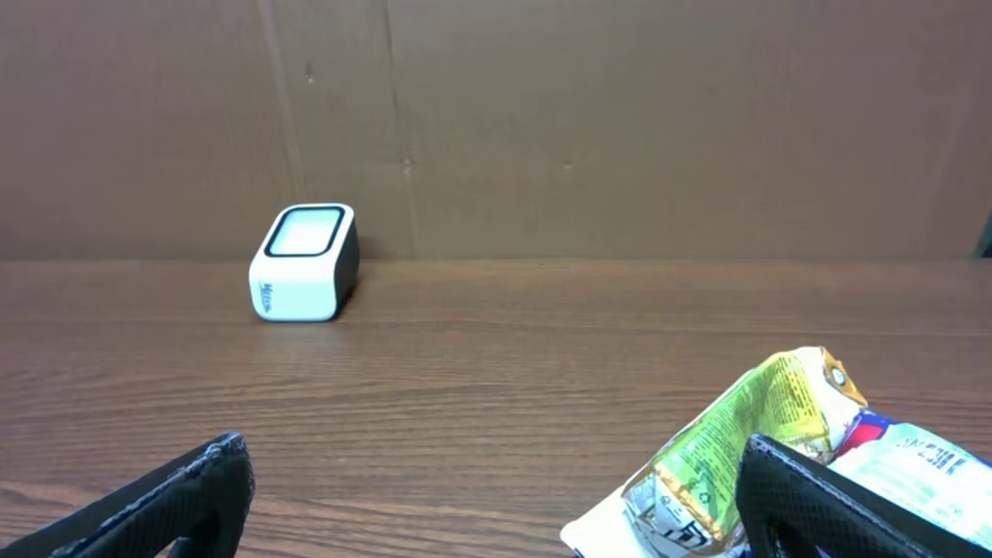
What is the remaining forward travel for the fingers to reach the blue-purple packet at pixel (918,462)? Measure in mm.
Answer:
97 millimetres
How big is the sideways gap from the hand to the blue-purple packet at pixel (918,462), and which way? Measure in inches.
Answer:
right 7.4 inches
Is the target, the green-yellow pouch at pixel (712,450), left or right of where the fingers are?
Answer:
right
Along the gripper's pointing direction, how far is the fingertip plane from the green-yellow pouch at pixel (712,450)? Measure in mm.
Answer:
94 millimetres
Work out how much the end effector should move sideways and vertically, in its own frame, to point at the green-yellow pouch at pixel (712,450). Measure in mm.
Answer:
right 95 millimetres, down 87 millimetres
